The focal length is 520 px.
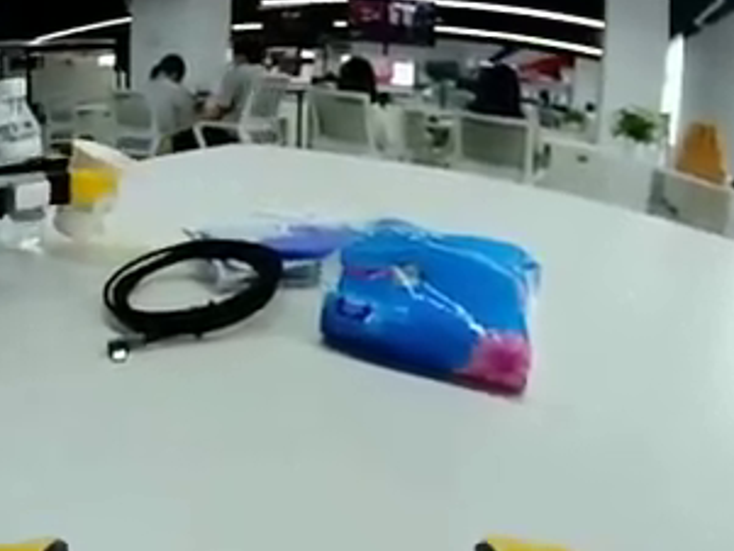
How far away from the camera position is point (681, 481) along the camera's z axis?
232 mm

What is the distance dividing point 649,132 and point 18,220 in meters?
3.514

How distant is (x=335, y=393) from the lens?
0.922 ft

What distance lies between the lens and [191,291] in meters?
0.387

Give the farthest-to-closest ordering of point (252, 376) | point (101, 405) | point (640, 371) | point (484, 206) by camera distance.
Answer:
point (484, 206) > point (640, 371) > point (252, 376) > point (101, 405)

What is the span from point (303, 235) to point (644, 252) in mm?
519

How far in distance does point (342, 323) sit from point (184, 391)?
10.5 centimetres

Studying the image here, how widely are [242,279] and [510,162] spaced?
245.0cm

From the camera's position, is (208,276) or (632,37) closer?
(208,276)

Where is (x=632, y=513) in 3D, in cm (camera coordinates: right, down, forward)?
(13.6, 10.9, 20.9)

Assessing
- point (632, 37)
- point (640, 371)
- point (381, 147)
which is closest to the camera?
point (640, 371)

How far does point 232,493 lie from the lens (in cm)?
19.9

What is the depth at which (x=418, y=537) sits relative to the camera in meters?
0.190

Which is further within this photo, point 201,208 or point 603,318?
point 201,208

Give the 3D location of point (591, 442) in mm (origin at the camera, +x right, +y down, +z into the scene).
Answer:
(130, 89, 261)

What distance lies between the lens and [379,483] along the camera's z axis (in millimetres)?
217

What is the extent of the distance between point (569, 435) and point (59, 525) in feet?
0.850

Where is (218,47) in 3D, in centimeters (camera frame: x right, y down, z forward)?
(-142.4, -238.5, 480.8)

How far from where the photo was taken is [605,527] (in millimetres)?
200

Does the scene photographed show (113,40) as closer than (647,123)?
No

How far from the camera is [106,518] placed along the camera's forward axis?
0.170 meters

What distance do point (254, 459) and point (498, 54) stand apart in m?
5.596

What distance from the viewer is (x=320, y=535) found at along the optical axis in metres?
0.185
